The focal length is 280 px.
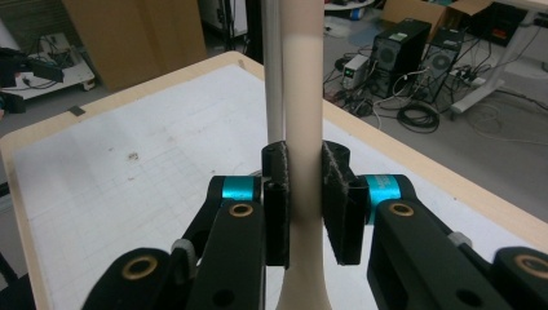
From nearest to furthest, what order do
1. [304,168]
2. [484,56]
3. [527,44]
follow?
[304,168]
[527,44]
[484,56]

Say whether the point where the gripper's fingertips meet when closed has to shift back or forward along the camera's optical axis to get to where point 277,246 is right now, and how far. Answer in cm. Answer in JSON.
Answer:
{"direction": "back", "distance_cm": 3.3}

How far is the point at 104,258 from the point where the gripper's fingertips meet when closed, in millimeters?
368

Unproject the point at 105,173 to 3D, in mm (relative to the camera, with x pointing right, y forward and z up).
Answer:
(-287, 476, -33)

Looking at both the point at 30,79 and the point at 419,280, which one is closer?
the point at 419,280

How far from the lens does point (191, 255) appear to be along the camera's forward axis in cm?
6.5

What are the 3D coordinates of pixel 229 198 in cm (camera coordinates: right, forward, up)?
(-1.3, 8.2, -1.3)

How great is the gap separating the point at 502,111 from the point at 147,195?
6.393 ft

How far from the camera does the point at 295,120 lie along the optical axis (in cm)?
9.6

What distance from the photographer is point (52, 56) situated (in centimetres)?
189.4

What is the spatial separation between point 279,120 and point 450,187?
31.8 centimetres

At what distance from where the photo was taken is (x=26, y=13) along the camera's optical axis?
190.4 cm

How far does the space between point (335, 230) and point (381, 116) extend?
1.666m

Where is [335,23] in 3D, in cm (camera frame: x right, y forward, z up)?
(57.0, 259.4, 121.2)

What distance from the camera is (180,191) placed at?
445mm

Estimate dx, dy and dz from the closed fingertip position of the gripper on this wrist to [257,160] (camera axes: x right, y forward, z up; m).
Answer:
(-0.037, 0.377, -0.004)

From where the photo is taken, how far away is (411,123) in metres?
1.555

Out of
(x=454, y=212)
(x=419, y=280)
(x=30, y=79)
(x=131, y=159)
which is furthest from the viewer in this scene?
(x=30, y=79)

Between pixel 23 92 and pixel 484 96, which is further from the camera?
pixel 23 92

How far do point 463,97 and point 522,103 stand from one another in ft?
1.086

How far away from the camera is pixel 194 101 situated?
62.8 centimetres

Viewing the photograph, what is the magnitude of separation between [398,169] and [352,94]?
1396mm

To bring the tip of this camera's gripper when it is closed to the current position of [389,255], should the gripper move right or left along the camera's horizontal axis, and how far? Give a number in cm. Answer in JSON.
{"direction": "right", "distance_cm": 1.6}

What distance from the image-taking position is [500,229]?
38.4 centimetres

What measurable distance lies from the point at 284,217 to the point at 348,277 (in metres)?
0.310

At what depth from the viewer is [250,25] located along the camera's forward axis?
1.457m

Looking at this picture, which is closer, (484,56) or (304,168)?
(304,168)
